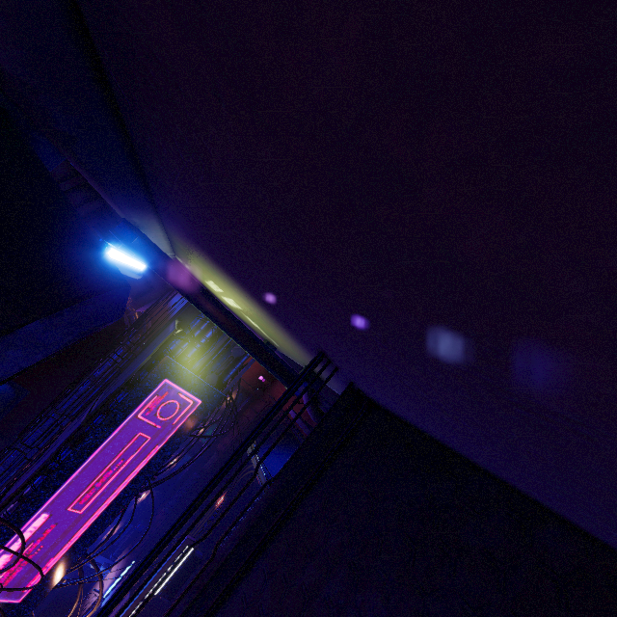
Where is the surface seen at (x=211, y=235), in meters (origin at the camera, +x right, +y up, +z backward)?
(-1.06, 0.79, -3.37)

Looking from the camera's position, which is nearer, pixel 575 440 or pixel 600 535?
pixel 575 440

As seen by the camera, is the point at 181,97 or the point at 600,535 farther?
the point at 600,535

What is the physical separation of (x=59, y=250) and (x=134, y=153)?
1.13 m

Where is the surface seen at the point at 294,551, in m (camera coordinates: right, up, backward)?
(-0.18, -3.10, -3.93)

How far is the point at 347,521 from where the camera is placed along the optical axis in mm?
3715

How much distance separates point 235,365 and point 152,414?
4.96m

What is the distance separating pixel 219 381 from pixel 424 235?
18.5 metres

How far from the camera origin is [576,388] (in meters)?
1.01

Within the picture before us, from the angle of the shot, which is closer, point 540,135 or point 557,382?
point 540,135

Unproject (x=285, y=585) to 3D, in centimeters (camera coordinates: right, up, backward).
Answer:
(-27, -330, -368)

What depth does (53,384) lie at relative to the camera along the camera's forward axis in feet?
142

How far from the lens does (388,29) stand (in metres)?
0.57

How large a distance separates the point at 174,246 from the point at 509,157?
29.3 feet

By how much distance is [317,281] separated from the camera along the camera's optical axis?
2035mm

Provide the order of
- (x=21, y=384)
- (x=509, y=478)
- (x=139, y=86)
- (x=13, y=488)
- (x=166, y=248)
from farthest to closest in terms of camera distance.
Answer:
(x=21, y=384), (x=13, y=488), (x=166, y=248), (x=509, y=478), (x=139, y=86)

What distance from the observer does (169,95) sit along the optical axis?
1.41 meters

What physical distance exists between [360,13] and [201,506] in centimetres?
3996

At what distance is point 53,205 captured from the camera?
2.59 meters

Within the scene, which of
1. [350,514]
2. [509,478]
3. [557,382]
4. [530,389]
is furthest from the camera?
[350,514]

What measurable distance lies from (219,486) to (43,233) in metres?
37.0

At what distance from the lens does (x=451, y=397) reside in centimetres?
198

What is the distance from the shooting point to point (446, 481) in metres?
3.24
